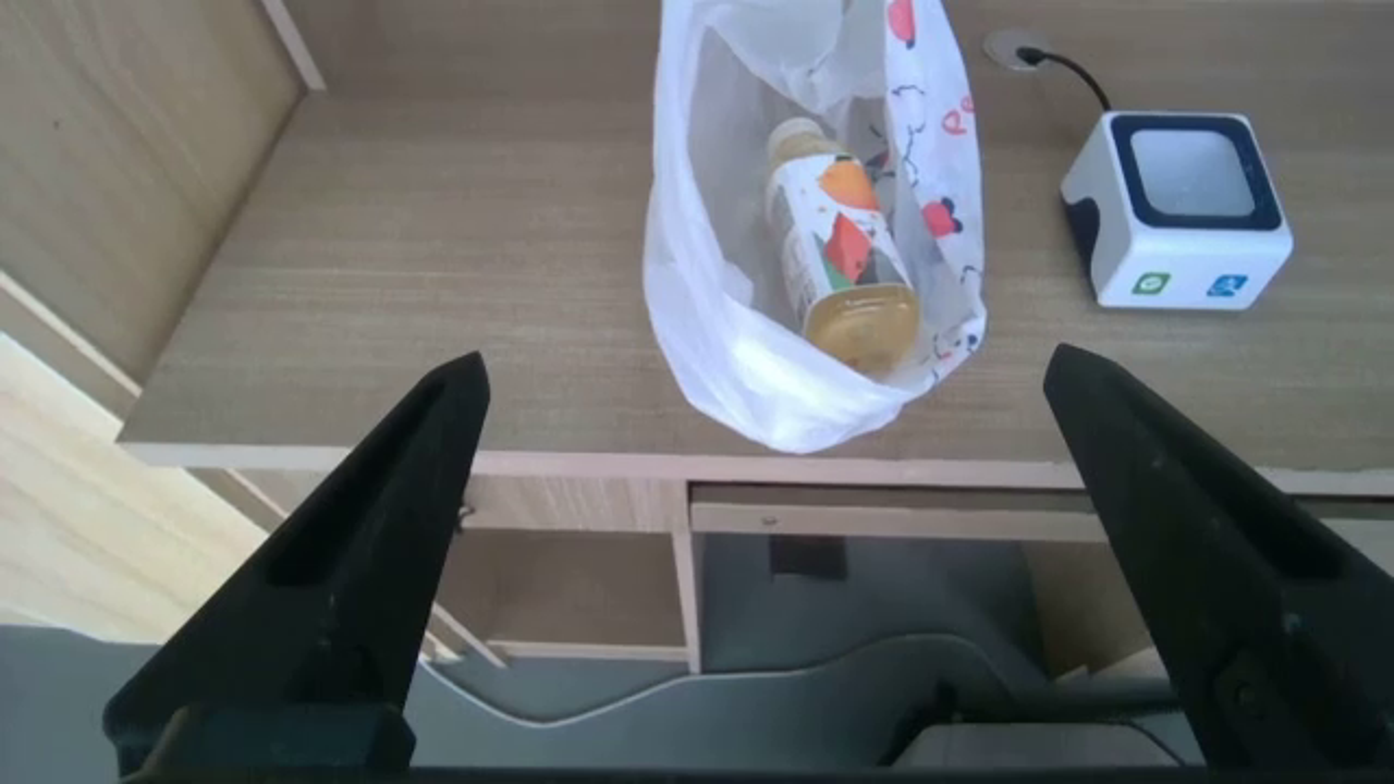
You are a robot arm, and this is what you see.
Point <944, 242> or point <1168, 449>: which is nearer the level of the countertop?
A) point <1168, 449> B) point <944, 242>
B)
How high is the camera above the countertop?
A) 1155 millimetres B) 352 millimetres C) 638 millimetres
B)
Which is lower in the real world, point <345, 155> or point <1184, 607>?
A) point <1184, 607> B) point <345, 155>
B)
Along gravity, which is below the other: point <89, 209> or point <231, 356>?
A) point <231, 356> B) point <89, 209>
A)
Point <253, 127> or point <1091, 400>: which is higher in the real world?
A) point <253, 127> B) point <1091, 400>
B)
